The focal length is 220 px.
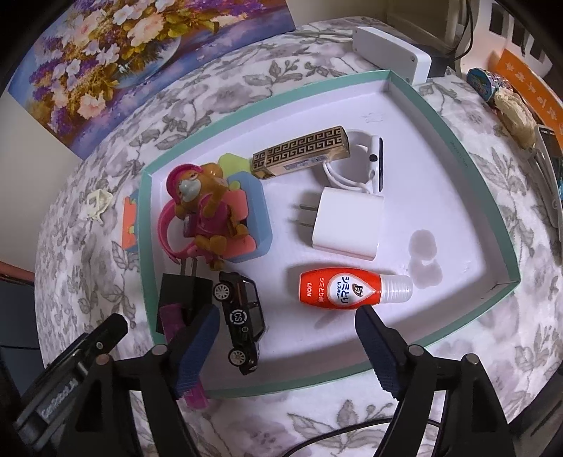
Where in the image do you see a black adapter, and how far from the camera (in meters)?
(181, 295), 0.147 meters

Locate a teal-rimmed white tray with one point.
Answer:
[468, 165]

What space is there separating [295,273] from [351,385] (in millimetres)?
96

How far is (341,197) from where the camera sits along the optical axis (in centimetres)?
13.3

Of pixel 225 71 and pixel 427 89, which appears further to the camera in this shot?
pixel 225 71

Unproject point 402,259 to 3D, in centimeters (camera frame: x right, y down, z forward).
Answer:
(8.5, 0.9, 14.0)

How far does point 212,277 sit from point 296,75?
256mm

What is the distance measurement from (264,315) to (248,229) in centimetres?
6.5

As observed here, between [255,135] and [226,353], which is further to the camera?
[255,135]

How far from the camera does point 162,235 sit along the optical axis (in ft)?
0.538

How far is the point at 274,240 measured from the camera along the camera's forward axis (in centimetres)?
16.6

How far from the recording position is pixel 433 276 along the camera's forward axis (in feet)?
0.433

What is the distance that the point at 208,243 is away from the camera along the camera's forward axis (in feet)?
0.442

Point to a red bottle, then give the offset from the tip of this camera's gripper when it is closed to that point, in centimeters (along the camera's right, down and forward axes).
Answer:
(347, 290), offset (3.6, -1.0, -0.3)

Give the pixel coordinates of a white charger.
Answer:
(347, 223)

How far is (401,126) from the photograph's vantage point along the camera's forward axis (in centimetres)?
16.1

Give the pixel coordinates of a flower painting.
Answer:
(116, 56)

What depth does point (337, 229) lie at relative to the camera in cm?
13.0

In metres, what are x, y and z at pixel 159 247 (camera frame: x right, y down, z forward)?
(-0.127, 0.000, 0.191)

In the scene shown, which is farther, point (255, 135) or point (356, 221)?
point (255, 135)

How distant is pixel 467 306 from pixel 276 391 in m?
0.157

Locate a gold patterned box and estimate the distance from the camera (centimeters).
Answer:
(303,151), 14.4 centimeters

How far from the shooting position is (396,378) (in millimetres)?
60
